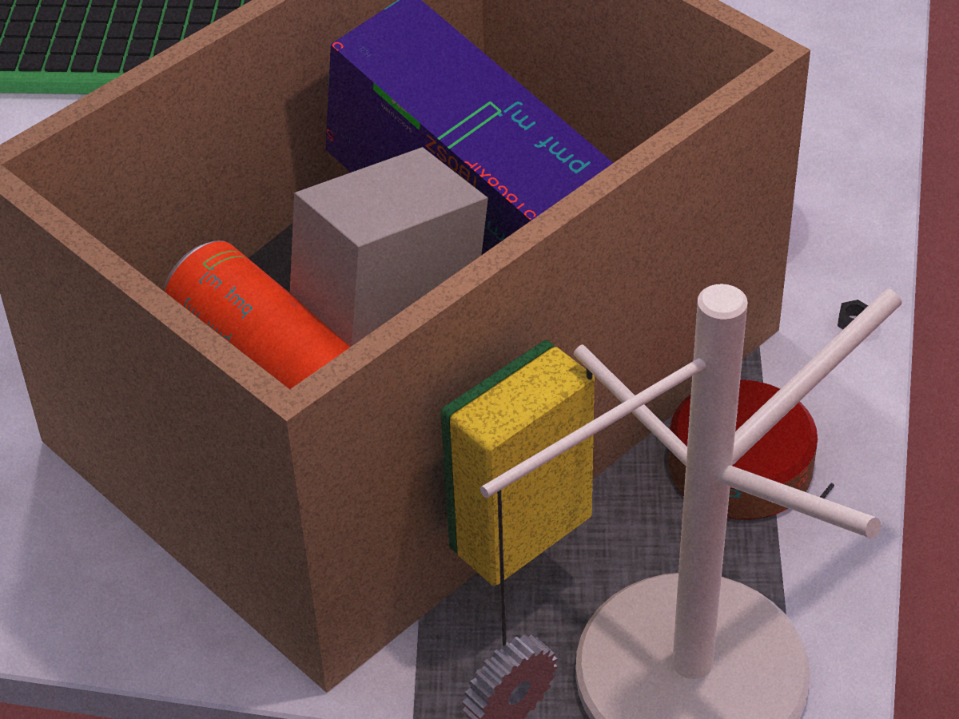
Question: Check whether the distance from the camera to the sponge located at column 507, row 438 is below 0.6 m.
Answer: no

Question: What's the z-distance of point column 320, row 542 from the camera?
Answer: 1.002 m

Question: Need depth of point column 68, row 282 from the camera.
Answer: 1.038 m

Question: Who is nearer to the camera, point column 642, row 315 or the gear located at column 511, row 681?
Answer: the gear located at column 511, row 681

Question: Give me the range from the camera to the block located at column 382, row 240.
Answer: 1.022 m

